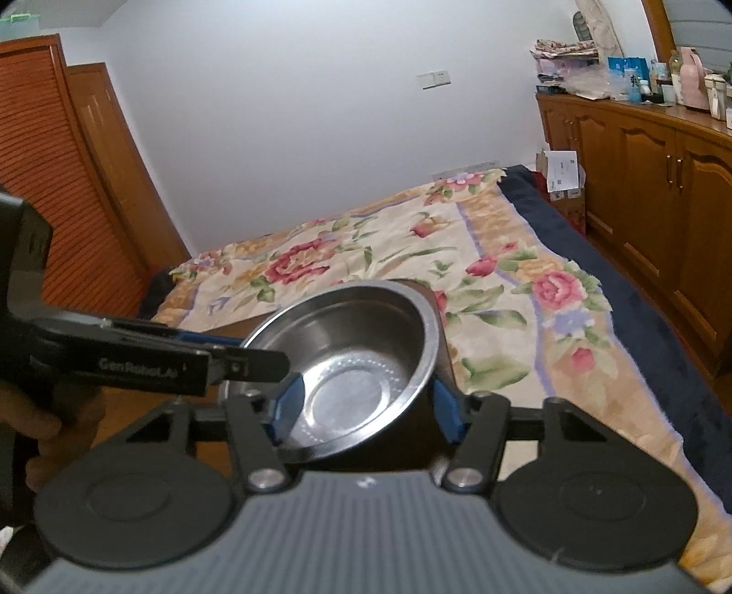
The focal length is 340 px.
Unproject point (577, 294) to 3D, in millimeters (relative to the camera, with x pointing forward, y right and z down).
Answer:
(547, 387, -12)

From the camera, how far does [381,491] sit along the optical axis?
0.173 feet

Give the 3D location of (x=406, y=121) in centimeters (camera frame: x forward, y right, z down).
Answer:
(165.9, 20.7, -97.5)

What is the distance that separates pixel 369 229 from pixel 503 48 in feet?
4.544

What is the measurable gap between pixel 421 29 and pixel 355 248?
1355 millimetres

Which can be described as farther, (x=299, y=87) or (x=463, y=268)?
(x=299, y=87)

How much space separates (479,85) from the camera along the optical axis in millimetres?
1502

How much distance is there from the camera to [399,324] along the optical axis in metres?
0.179

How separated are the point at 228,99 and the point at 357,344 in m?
1.992

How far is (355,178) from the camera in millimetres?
1858

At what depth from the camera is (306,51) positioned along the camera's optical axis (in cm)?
143.7

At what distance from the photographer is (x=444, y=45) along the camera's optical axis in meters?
1.390

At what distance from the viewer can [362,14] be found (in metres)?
1.311

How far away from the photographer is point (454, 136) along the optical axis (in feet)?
5.541

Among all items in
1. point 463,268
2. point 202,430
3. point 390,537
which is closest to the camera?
point 390,537

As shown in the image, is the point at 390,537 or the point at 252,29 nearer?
the point at 390,537

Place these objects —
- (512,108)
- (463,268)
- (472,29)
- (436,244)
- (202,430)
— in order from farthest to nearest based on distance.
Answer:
(512,108)
(472,29)
(436,244)
(463,268)
(202,430)

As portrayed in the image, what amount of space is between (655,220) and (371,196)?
1.493m

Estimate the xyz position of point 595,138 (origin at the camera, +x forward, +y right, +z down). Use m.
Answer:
(1.071, 0.958, -0.685)

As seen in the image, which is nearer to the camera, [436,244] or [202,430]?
[202,430]

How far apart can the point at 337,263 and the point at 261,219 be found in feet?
4.207

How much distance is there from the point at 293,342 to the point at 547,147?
2.014 meters

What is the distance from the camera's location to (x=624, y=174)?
96.0 cm
